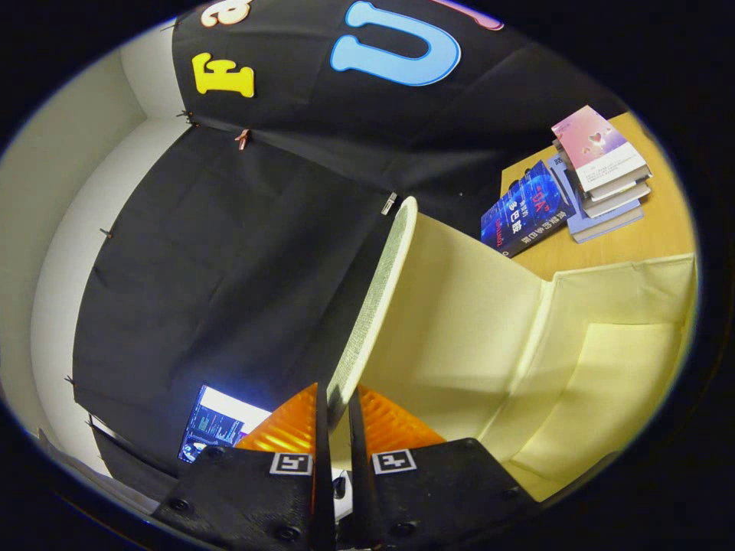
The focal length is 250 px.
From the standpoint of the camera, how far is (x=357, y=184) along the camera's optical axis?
1049 mm

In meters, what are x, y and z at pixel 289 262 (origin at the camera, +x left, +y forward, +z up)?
(0.291, 0.914, 0.060)

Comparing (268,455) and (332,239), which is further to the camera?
(332,239)

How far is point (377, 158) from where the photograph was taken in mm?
952

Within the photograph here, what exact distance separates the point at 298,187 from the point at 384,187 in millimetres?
369

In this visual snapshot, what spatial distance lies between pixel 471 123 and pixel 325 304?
874 mm

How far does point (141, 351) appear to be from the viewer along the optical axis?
66.1 cm

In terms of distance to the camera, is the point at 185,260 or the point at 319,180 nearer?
the point at 185,260

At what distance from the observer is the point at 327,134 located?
904 mm

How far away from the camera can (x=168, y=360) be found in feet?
2.286

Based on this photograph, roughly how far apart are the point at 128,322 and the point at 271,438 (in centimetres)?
113.0

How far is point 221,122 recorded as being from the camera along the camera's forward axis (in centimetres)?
96.2

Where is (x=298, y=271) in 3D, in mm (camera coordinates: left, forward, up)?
(258, 914, 19)

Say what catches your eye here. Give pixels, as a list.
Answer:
- desk (645,229)
- storage box lid (377,298)
- books (594,172)

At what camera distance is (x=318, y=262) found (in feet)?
3.077

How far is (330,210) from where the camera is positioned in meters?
0.997

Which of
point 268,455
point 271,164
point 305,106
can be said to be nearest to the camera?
point 268,455

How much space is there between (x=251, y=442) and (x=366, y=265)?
0.907 meters
